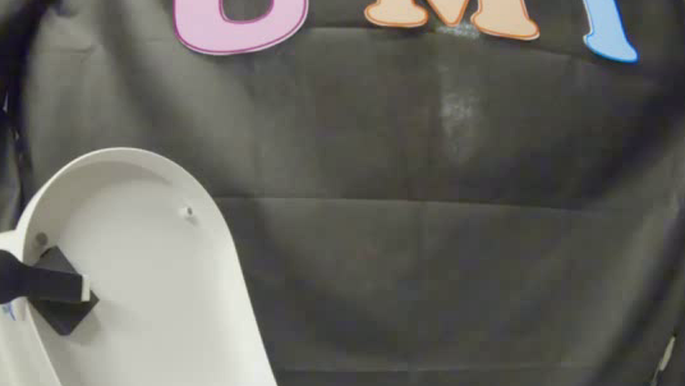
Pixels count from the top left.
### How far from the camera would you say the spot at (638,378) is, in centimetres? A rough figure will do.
74 centimetres.

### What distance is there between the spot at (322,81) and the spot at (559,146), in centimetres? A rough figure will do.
46 centimetres.

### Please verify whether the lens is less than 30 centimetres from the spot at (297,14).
No.

